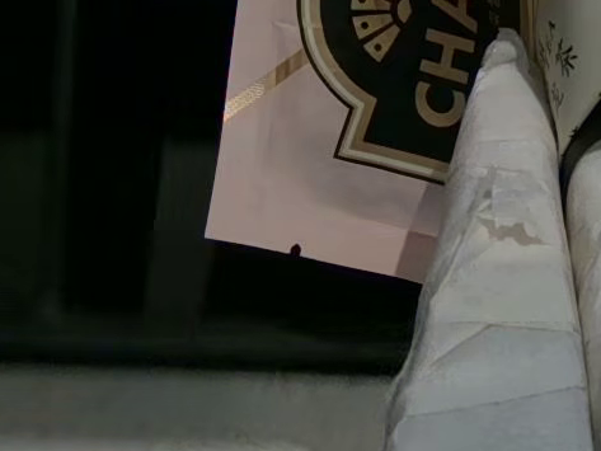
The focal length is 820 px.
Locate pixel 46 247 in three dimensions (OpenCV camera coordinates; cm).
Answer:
(-6.4, 0.5, 23.2)

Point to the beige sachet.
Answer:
[378,10]

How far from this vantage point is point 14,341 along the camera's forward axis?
233 mm

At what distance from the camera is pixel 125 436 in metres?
0.232

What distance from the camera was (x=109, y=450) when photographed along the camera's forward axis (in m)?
0.232

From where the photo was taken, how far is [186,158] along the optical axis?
22.6cm

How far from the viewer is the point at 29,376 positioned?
23.8 centimetres

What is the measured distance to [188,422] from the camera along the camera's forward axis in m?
0.231

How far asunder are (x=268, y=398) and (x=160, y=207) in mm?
58

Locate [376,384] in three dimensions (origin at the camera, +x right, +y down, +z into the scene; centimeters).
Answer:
(2.1, 4.2, 22.5)

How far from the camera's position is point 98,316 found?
23.0 centimetres

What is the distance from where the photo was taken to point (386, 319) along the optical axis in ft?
0.713
